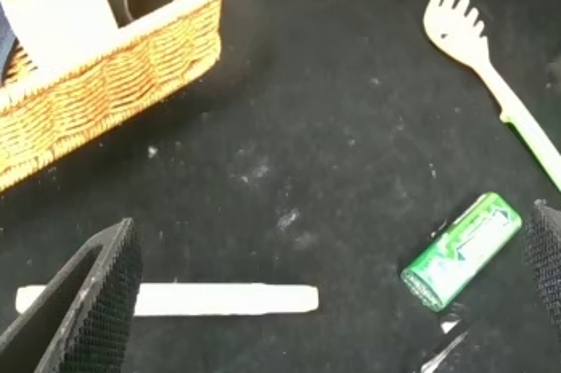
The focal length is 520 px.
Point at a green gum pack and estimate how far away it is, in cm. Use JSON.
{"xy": [466, 246], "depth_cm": 30.7}
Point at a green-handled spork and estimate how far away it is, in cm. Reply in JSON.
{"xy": [452, 23], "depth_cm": 37.6}
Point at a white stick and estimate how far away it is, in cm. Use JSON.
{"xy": [166, 299], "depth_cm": 26.9}
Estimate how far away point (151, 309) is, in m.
0.266
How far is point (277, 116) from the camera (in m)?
0.332
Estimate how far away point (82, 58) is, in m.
0.244
